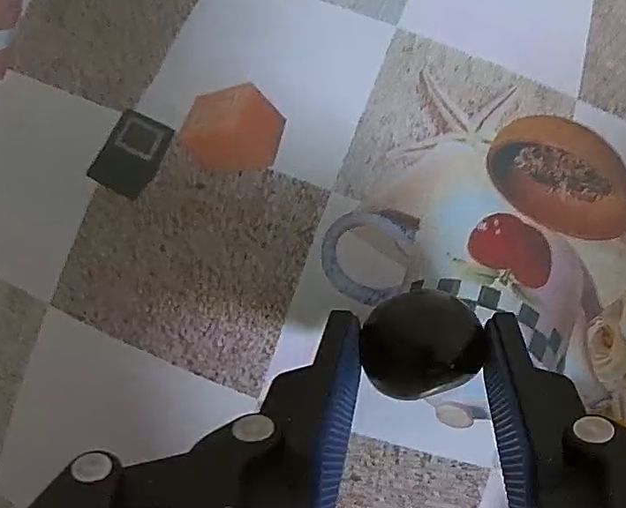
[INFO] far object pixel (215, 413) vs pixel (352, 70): pixel (352, 70)
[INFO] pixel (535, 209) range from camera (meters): 0.154
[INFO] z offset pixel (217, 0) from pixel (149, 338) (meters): 0.023
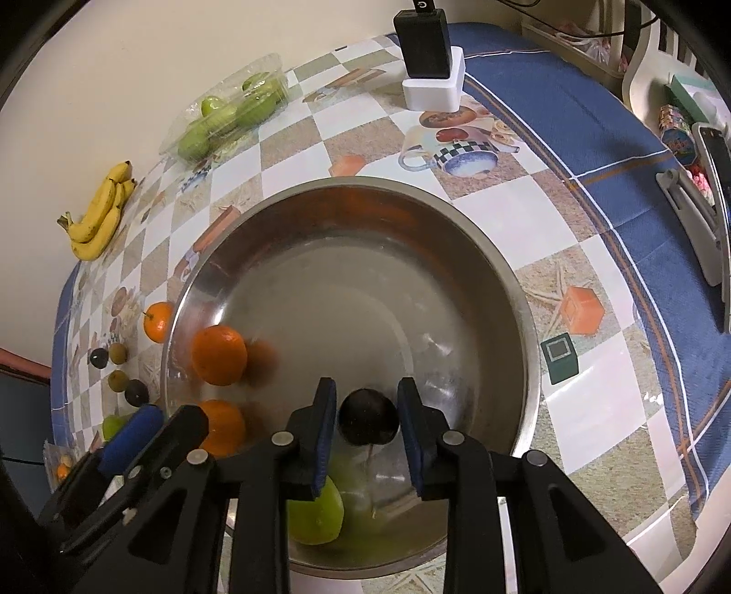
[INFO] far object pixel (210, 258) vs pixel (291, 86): pixel (291, 86)
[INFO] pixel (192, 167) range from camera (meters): 0.294
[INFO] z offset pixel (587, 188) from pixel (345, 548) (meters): 0.028
